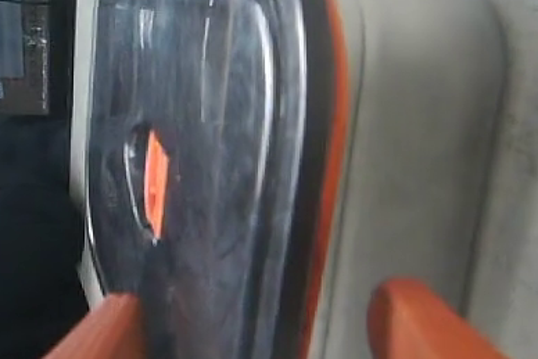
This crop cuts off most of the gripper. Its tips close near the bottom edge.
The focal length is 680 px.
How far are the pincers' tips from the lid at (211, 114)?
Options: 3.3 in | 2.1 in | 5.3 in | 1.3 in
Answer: 2.1 in
